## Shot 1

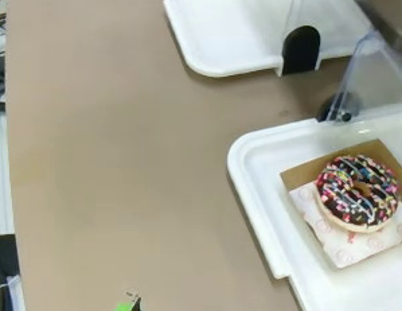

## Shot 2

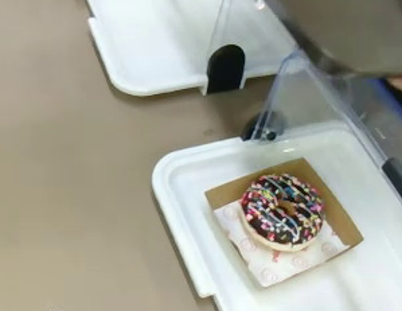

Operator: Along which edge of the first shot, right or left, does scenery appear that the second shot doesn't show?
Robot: left
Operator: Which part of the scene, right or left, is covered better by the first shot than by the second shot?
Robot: left
